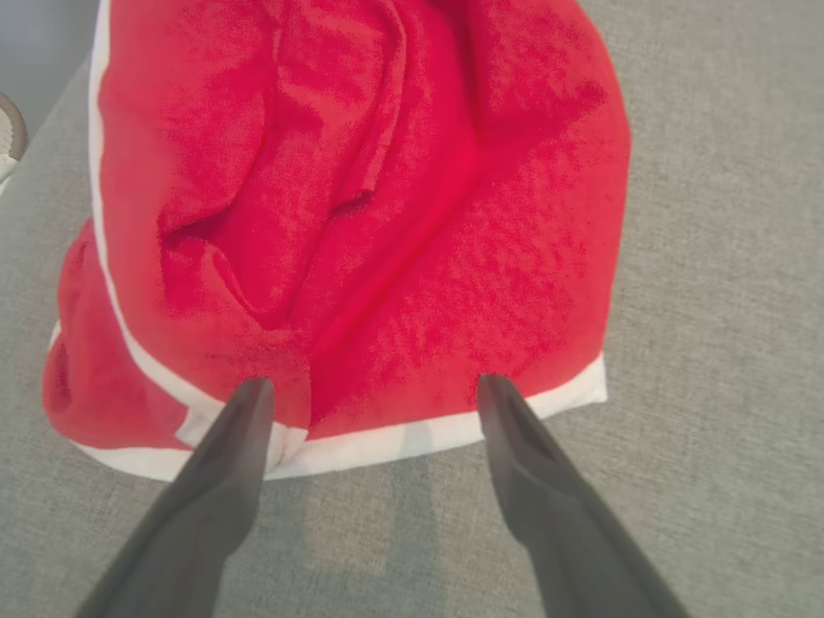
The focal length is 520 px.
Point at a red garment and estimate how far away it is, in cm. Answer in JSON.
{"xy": [359, 142], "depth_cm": 14.3}
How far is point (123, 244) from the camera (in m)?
0.121
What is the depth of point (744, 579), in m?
0.153
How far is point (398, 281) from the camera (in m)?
0.154
